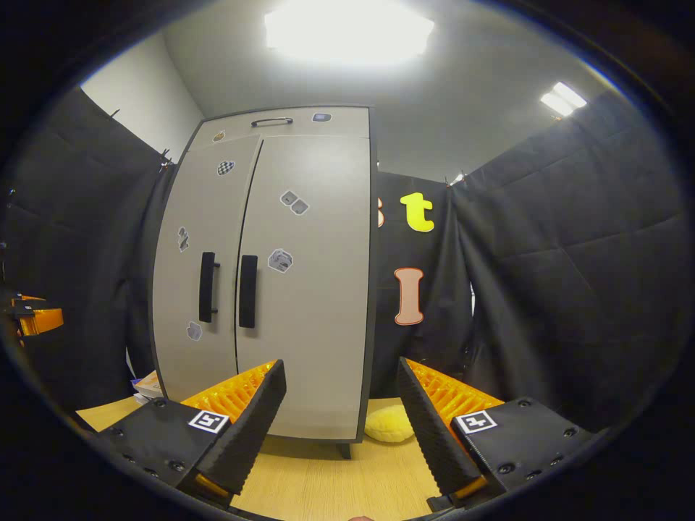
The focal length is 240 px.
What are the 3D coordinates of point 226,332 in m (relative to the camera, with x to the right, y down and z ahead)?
(-0.250, 0.167, 0.409)

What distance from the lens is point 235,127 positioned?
1.662 feet

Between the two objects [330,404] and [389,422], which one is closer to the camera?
[330,404]

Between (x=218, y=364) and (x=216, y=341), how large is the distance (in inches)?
2.35

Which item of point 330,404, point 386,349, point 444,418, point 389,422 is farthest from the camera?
point 386,349

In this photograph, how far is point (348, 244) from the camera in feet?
1.449

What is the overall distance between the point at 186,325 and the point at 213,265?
0.177 metres

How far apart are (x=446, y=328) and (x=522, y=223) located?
0.688m

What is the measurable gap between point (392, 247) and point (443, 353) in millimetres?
687

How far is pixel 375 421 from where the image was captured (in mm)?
529

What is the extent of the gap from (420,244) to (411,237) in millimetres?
65

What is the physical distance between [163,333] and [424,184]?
1.514 meters

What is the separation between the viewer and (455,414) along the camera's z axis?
72 mm

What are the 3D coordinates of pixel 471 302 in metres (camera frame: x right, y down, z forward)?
(0.635, 0.236, 1.043)

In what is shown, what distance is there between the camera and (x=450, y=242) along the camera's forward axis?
1.194 m

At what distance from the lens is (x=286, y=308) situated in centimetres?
41.3

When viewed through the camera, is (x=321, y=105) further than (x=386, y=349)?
No

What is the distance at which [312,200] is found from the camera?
452 mm

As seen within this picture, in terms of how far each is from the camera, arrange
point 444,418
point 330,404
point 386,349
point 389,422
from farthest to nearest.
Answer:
point 386,349 → point 389,422 → point 330,404 → point 444,418

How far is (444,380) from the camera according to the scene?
0.341 feet

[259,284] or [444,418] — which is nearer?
[444,418]

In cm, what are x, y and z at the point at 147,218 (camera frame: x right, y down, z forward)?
(-113.3, -28.5, 92.4)

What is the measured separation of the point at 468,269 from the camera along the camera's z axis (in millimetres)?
1084
